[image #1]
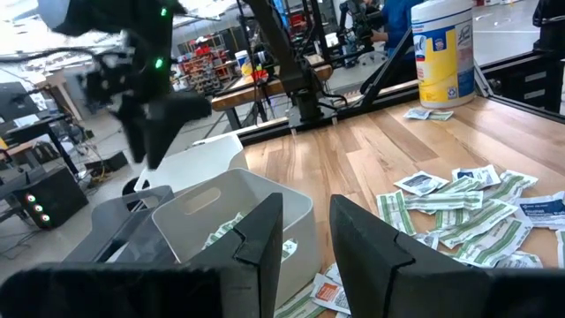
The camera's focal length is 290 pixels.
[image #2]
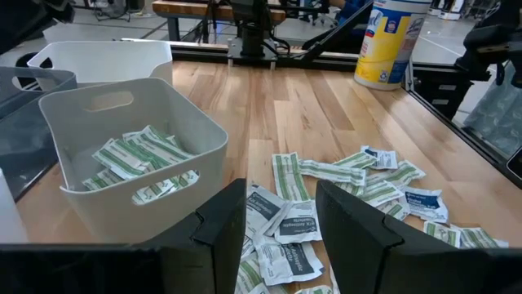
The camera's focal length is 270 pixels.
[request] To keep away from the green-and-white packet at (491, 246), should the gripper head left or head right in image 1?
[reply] Left.
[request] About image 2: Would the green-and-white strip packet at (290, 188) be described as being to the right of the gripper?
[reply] Yep.
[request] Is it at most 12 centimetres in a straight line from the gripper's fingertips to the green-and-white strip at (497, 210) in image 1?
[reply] Nope.
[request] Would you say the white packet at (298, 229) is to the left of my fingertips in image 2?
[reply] Nope.
